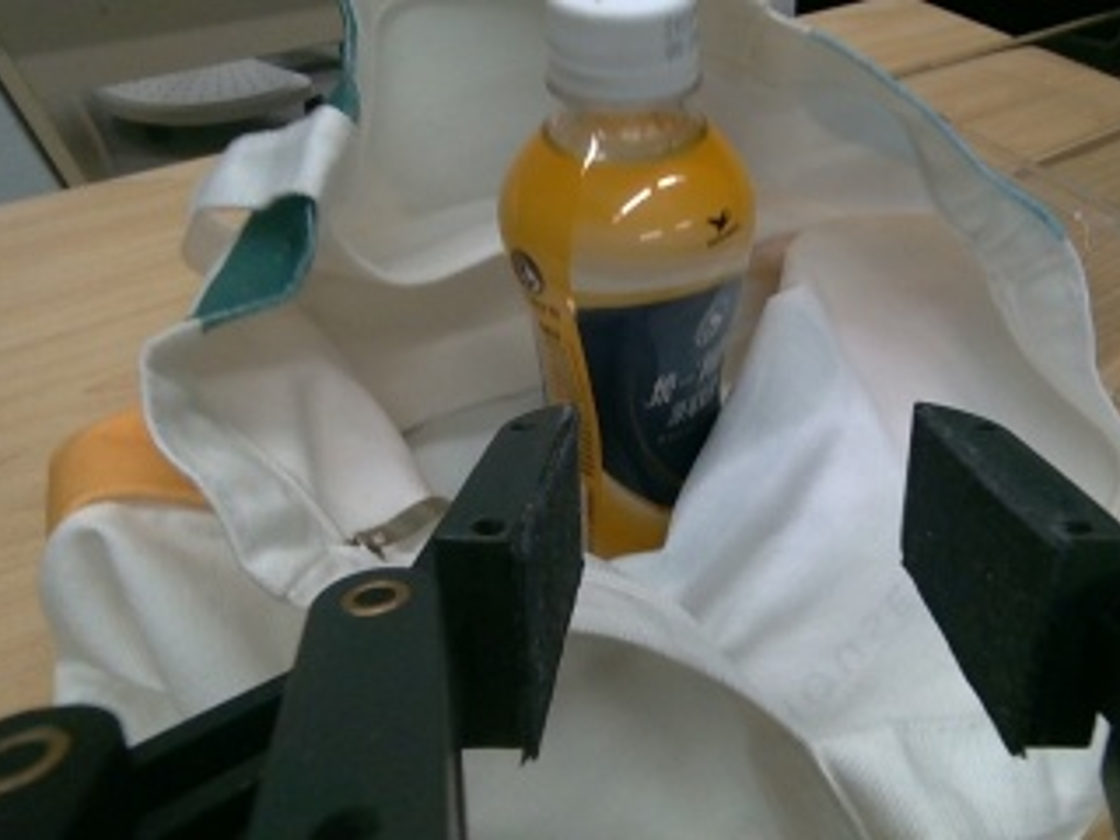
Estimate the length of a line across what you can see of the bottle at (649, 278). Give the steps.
Real span ≈ 5.1 cm
Edge pixels: (519, 278), (740, 278)
Span in the image = 740 - 519 = 221 px
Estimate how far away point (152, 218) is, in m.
0.39
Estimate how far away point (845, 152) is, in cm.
23.1
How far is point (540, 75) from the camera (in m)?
0.24
